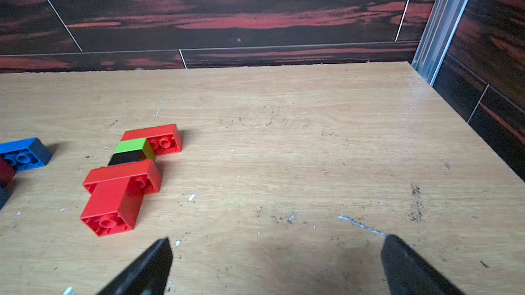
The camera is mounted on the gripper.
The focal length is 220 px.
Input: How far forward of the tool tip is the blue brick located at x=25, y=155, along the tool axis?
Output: approximately 0.161 meters
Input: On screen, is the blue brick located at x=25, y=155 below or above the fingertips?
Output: above
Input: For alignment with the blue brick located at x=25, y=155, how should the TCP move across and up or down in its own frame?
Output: left by 0.306 meters, then down by 0.065 meters
